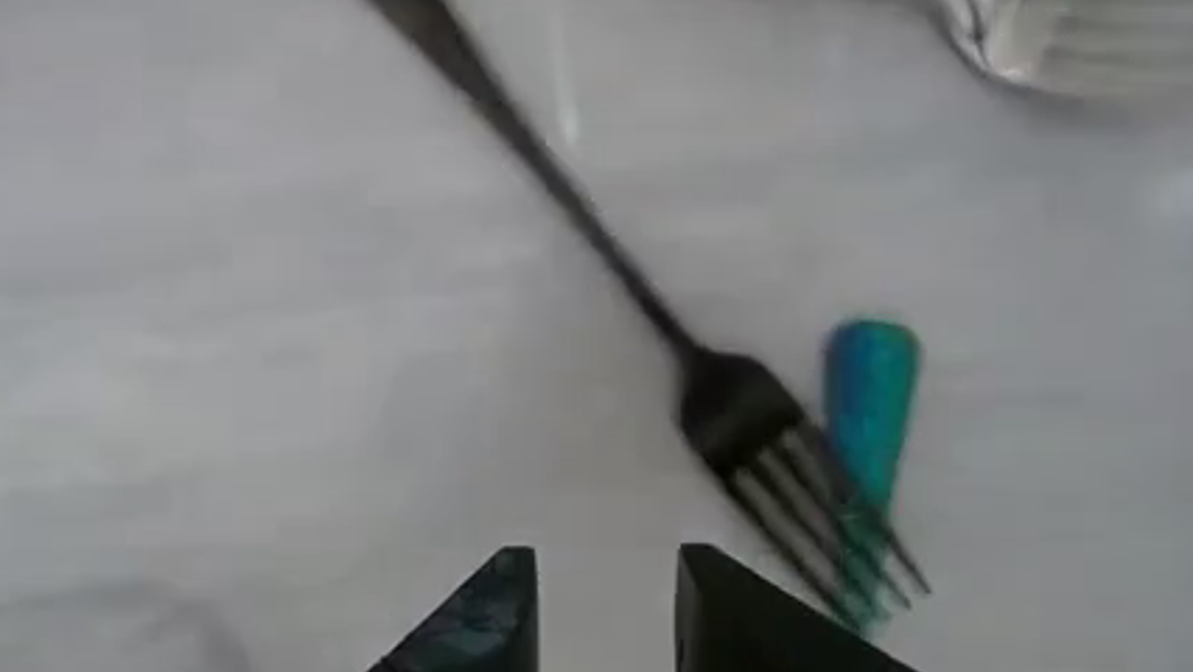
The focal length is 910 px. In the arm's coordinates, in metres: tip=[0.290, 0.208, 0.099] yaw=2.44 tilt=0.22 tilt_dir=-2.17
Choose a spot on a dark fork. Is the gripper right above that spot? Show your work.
Dark fork: pixel (754, 435)
Going straight down, the gripper lands at: (564, 459)
Gap right in the picture ≈ 0.042 m
Gap up in the picture ≈ 0.007 m
Picture right, in the arm's axes = (cos(yaw), sin(yaw)) = (cos(2.44), sin(2.44)) = (-0.764, 0.645)
Picture up, in the arm's axes = (-sin(yaw), cos(yaw)) = (-0.645, -0.764)
Move = gap right × picture right + gap up × picture up = 0.042 × (-0.764, 0.645) + 0.007 × (-0.645, -0.764) = (-0.037, 0.022) m
Target = tip + move = (0.290, 0.208) + (-0.037, 0.022) = (0.253, 0.230) m
Length of the move = √((-0.037)² + 0.022²) = 0.043 m
Lined up (within 0.02 m)? 0.043 ≥ 0.02, so no
